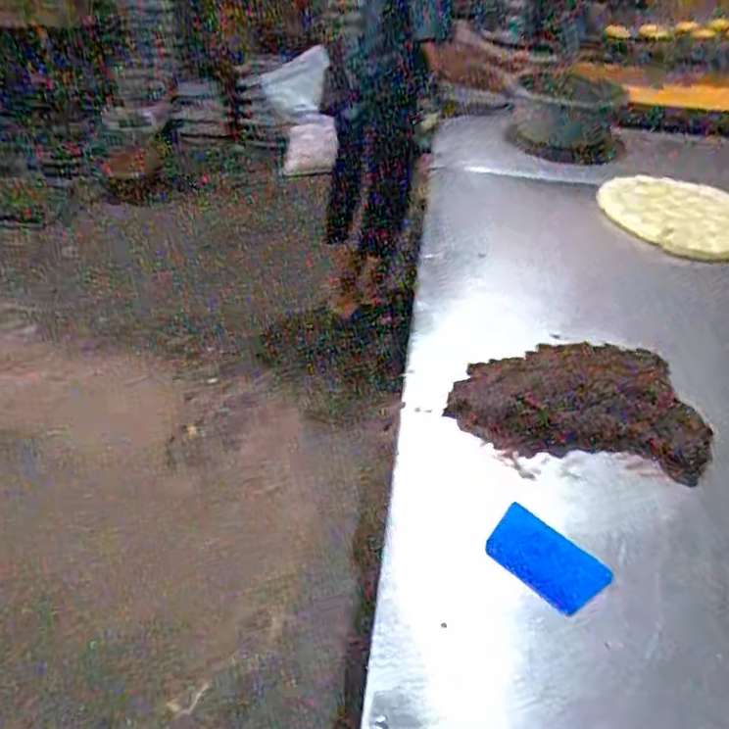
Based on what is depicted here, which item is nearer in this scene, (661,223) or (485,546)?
(485,546)

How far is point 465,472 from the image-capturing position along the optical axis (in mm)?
766

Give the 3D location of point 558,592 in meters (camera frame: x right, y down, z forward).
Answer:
(0.203, 0.237, 0.674)

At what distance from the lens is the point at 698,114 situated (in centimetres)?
121.9

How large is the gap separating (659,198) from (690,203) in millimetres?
65

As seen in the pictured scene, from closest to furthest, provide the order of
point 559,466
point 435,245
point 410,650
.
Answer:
point 410,650, point 559,466, point 435,245

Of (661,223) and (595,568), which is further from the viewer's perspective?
(661,223)

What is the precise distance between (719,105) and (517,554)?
1006 mm

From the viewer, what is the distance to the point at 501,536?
71.0 cm

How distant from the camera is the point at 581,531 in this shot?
73.7 cm

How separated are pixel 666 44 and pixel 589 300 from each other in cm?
45.8

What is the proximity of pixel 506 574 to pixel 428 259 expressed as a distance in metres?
0.602

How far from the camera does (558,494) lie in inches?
29.79

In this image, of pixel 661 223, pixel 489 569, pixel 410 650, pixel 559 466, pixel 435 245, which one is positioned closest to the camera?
pixel 410 650

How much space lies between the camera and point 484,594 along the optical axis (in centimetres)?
65.8

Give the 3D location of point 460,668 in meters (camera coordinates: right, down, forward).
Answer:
(0.089, 0.283, 0.603)

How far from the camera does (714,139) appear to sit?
1.229 m

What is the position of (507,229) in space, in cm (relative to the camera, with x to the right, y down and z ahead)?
(26.3, -24.9, 119.4)

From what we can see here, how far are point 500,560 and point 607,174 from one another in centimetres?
87.1

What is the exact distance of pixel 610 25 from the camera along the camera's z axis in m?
0.899

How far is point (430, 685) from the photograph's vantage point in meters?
0.583

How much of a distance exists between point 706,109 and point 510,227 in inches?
17.30

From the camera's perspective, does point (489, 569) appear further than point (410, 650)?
Yes
